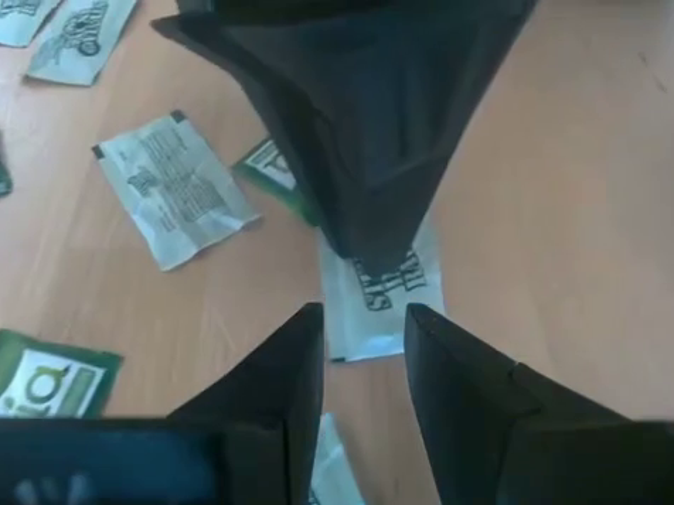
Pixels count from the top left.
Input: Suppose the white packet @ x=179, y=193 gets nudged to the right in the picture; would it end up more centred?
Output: yes
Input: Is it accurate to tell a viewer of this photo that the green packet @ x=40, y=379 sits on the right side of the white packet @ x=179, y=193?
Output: no
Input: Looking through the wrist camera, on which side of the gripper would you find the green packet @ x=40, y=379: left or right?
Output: left
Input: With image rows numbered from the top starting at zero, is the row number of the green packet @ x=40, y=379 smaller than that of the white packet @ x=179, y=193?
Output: no
